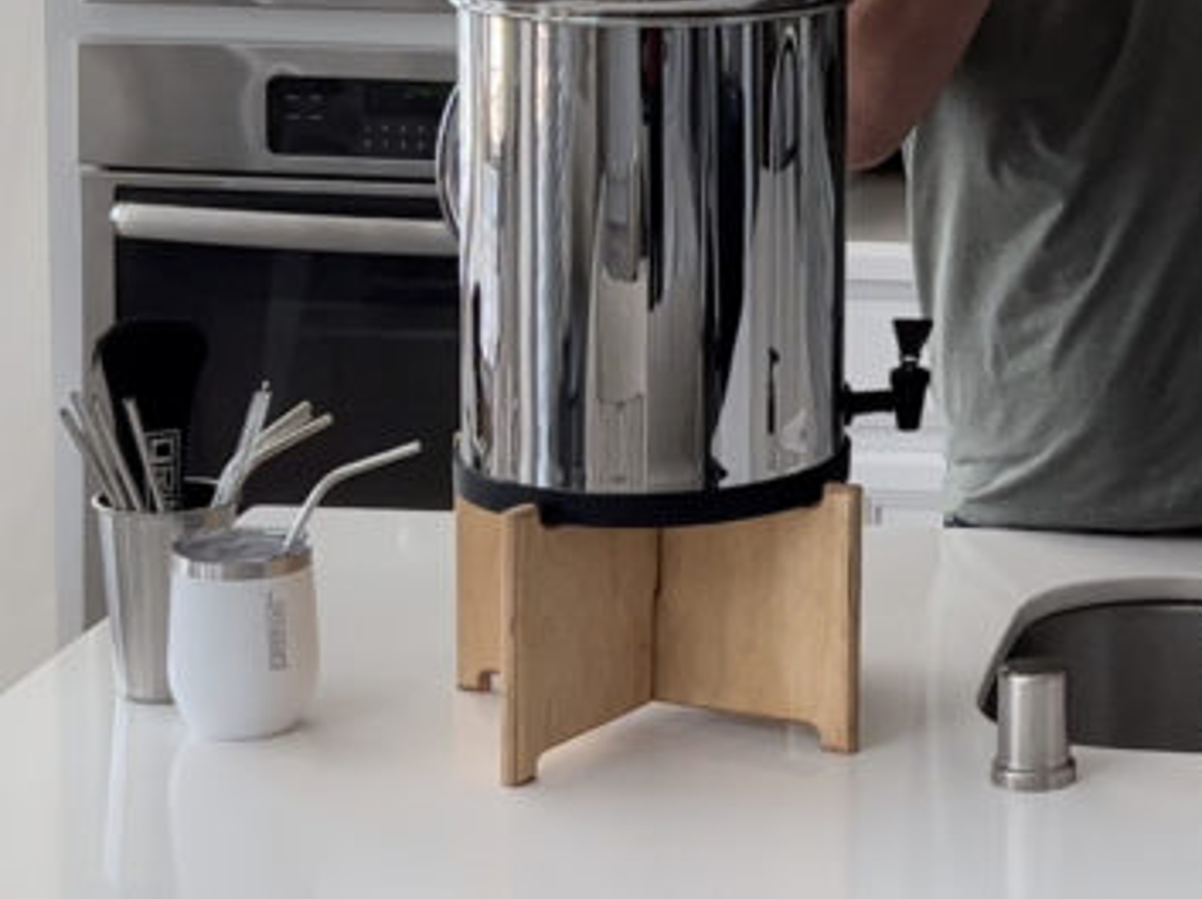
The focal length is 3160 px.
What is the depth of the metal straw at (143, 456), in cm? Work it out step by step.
Edges: (122, 400), (159, 513)
True size ≈ 6.5 cm
Size in pixels = √((159 − 122)² + (513 − 400)²) = 119 px
Distance from the camera = focal length × true size ÷ size in pixels = 3160 × 6.5 ÷ 119 = 172.6 cm
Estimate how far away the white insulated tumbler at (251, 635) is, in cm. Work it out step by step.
Edges: (242, 526), (242, 741)
True size ≈ 11.3 cm
Size in pixels = 741 − 526 = 215 px
Distance from the camera = focal length × true size ÷ size in pixels = 3160 × 11.3 ÷ 215 = 166.1 cm
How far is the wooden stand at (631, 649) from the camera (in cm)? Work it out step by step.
Edges: (455, 633), (861, 633)
True size ≈ 21.4 cm
Size in pixels = 861 − 455 = 406 px
Distance from the camera = focal length × true size ÷ size in pixels = 3160 × 21.4 ÷ 406 = 166.6 cm
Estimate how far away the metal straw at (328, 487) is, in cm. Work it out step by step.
Edges: (281, 547), (417, 440)
True size ≈ 9.3 cm
Size in pixels = √((417 − 281)² + (547 − 440)²) = 173 px
Distance from the camera = focal length × true size ÷ size in pixels = 3160 × 9.3 ÷ 173 = 169.9 cm
